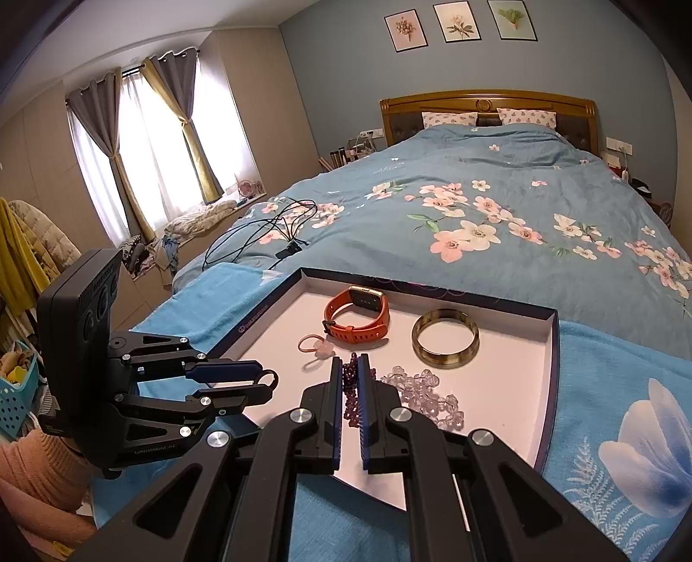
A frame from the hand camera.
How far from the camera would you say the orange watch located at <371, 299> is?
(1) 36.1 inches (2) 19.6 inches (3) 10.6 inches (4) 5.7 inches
3
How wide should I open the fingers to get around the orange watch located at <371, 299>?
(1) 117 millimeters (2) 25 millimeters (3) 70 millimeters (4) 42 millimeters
3
